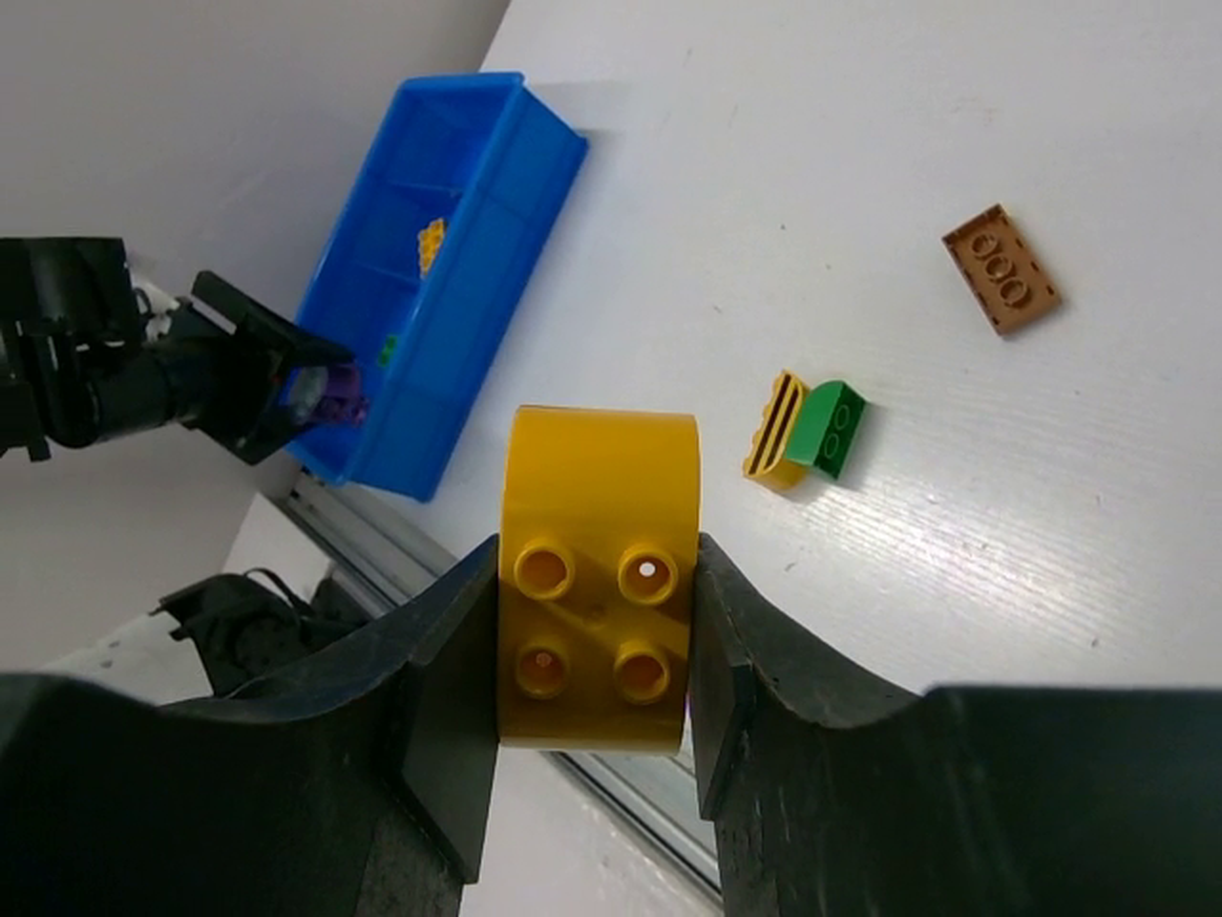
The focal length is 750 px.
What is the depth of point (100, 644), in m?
0.484
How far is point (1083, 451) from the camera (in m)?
0.334
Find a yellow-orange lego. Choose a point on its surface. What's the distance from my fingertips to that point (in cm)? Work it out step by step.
Where the fingertips would meet: pixel (598, 550), depth ~ 14.9 cm
Yellow-orange lego: pixel (600, 514), depth ~ 11.9 cm
Ahead = object depth - fingertip depth = 11.9 - 14.9 = -3.0 cm
Right of the fingertips ~ 0.2 cm
Down from the fingertips ~ -0.9 cm
Distance = sqrt(ahead**2 + right**2 + down**2) = sqrt((-3.0)**2 + 0.2**2 + (-0.9)**2) = 3.1 cm
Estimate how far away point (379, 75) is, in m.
0.769
